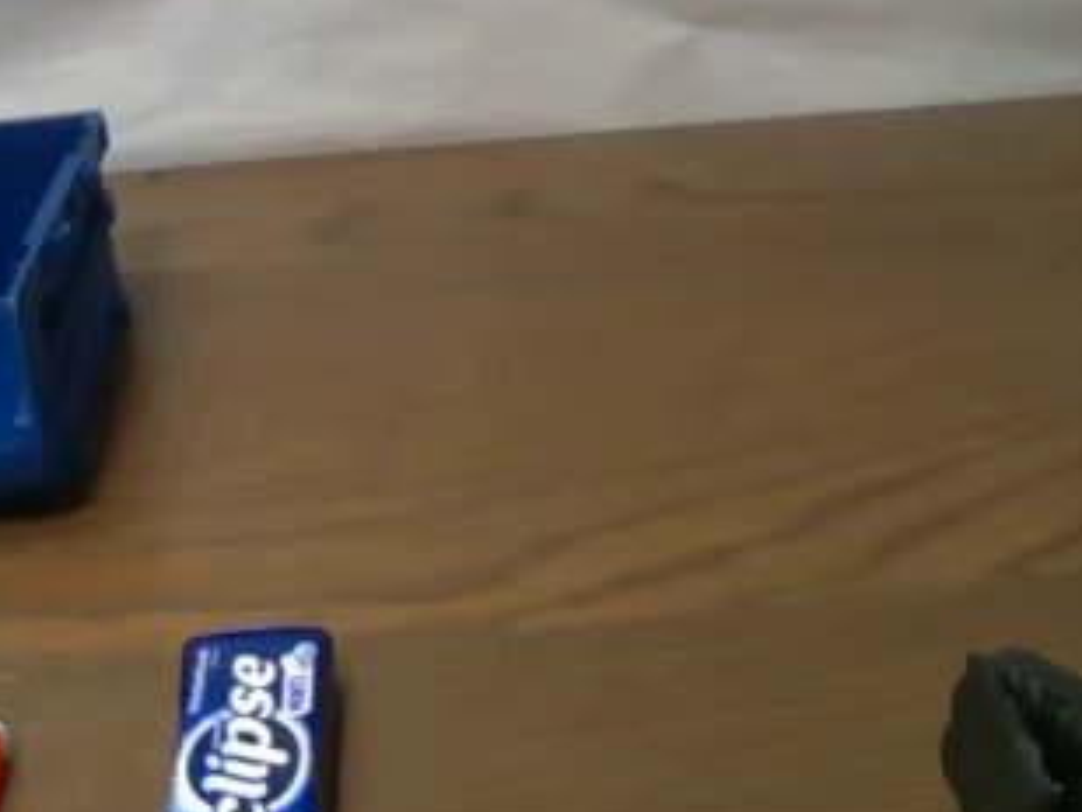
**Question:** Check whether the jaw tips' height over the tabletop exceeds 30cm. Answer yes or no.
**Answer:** No.

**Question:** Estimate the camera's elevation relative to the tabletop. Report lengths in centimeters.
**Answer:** It's 24.5cm up.

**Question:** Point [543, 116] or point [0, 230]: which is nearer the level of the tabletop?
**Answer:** It's point [543, 116].

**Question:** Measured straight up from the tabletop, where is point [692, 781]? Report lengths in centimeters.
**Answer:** It's 0.0cm up.

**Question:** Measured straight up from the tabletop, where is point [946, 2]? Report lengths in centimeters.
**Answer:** Its height is 6.2cm.

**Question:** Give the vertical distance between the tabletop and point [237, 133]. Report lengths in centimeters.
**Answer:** Its height is 2.0cm.

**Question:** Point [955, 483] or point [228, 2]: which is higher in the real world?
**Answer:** It's point [228, 2].

